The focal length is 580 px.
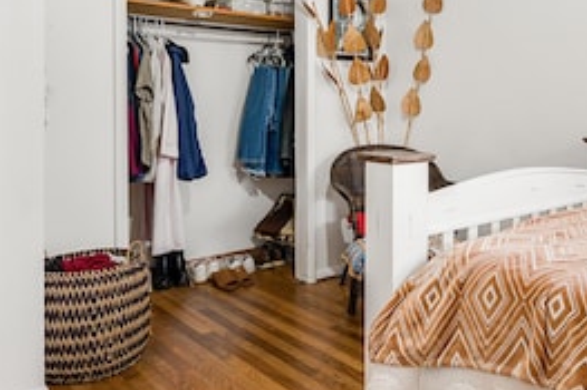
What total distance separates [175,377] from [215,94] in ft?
6.44

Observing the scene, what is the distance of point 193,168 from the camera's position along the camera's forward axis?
3696 mm

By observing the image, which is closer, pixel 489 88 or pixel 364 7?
pixel 489 88

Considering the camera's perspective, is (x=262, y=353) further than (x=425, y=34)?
No

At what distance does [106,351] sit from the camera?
2.53 meters

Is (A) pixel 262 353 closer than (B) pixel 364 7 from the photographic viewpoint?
Yes

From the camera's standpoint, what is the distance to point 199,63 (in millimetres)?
3857

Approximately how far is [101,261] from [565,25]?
7.81 feet

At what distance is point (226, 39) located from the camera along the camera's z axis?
3.88m

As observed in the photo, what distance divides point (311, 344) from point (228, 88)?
192cm

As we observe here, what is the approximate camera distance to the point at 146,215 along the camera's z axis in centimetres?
380

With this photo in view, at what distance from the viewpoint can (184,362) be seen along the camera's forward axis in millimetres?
2650

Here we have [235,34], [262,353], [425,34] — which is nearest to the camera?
[262,353]

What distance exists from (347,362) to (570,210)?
1.10 metres

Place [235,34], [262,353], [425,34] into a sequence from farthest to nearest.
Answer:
[235,34] → [425,34] → [262,353]

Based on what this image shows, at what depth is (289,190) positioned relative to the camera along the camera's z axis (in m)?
4.24

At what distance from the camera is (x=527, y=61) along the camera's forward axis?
109 inches

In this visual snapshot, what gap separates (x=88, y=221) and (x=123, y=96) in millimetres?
589

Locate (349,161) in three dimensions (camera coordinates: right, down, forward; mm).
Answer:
(350, -209, 3411)

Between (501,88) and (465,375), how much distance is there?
1.90 m

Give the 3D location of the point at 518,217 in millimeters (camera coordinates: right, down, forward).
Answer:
(800, 79, 1958)

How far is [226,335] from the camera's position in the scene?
290 centimetres

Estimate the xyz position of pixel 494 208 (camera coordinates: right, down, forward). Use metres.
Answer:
(0.69, 0.04, 1.90)
